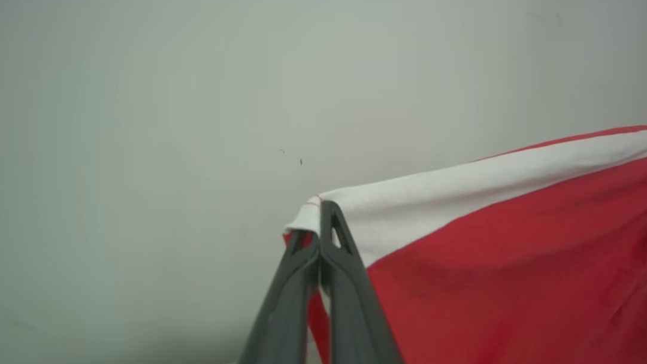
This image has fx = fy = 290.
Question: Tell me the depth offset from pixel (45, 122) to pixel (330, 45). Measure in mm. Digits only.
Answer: 106

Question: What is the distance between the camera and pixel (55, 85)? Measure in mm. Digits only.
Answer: 292

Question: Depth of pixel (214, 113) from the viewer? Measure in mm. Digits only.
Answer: 373

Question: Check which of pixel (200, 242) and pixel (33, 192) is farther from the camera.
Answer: pixel (200, 242)

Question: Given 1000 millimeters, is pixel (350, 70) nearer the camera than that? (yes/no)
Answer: Yes

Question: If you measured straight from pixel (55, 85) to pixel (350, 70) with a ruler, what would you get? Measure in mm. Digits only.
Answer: 348

